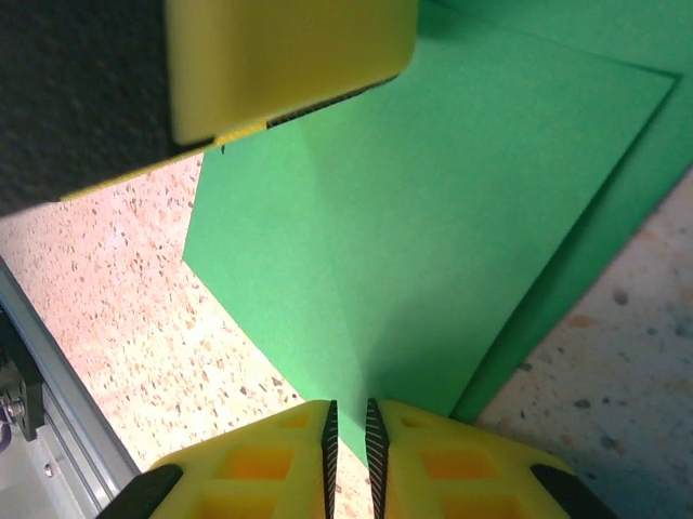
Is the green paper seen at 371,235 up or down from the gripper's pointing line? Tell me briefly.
You'd move up.
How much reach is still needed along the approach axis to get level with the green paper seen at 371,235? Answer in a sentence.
Along where the gripper points, the separation between its tips and the green paper seen at 371,235 is 1.0 cm.
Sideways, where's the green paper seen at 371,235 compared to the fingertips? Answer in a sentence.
The off-center distance of the green paper seen at 371,235 from the gripper centerline is 0.3 cm right.
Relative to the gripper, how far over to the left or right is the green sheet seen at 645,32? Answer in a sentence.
Laterally, the green sheet seen at 645,32 lies away from the gripper tips by 3.6 cm right.
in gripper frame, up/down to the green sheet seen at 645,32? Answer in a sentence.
According to the wrist camera, the green sheet seen at 645,32 sits relative to the claw's center line at 7.5 cm up.
